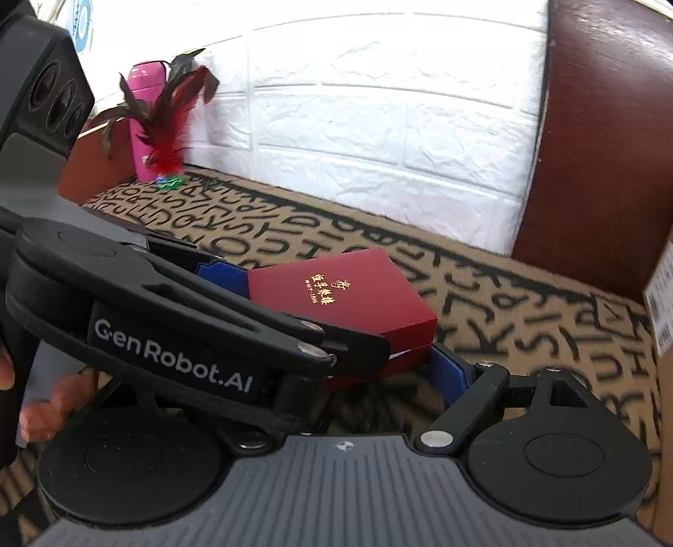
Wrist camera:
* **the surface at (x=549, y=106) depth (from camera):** 17.6 cm.
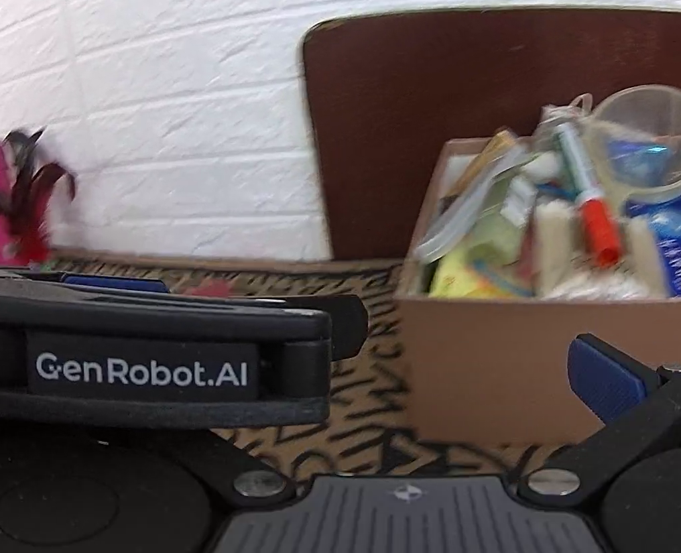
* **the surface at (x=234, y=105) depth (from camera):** 51.9 cm.
